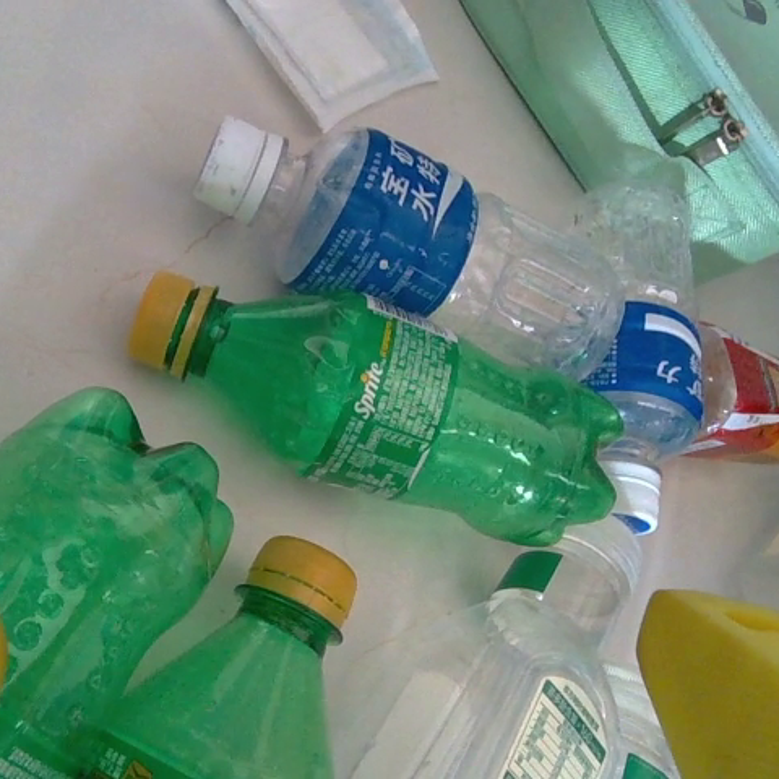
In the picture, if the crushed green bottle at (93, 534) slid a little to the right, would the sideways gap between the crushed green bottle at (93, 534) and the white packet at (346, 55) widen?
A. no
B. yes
A
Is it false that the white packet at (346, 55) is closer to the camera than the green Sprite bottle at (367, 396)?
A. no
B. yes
B
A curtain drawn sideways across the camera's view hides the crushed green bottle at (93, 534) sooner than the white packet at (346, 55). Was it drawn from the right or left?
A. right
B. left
B
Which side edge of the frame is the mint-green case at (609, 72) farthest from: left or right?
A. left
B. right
A
